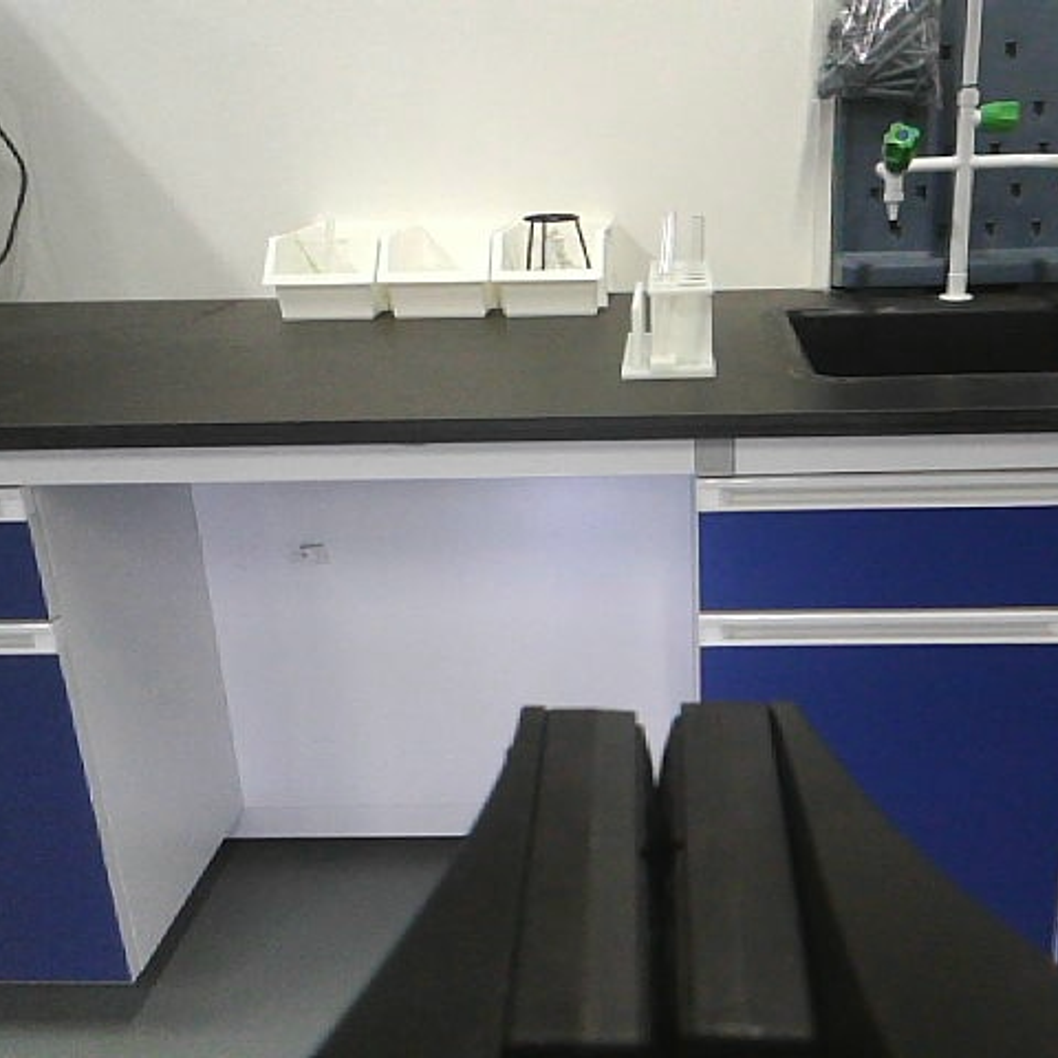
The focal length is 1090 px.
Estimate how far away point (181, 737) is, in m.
1.404
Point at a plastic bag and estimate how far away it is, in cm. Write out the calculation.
Location: (884, 42)
Edges: (825, 52), (937, 52)
Span in pixels = 937 - 825 = 112 px
Actual span ≈ 15.5 cm
Distance from the camera = focal length × actual span / span in pixels = 1090 × 15.5 / 112 = 150.8 cm
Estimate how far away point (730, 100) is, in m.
1.640
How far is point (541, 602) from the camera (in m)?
1.462
